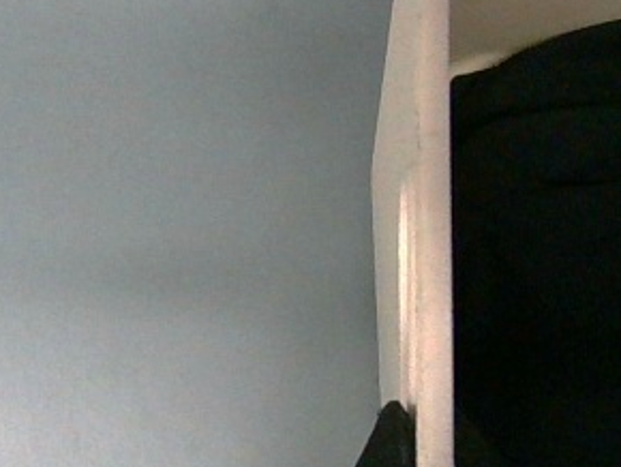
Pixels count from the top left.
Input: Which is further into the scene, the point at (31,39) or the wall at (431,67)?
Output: the point at (31,39)
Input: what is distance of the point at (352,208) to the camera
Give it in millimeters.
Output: 298 millimeters
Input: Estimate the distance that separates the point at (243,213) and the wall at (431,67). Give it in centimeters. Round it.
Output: 21 centimeters
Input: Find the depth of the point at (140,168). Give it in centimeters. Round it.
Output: 30 centimeters
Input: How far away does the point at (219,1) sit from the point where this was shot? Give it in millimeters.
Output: 310 millimeters
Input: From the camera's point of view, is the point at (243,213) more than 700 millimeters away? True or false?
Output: false
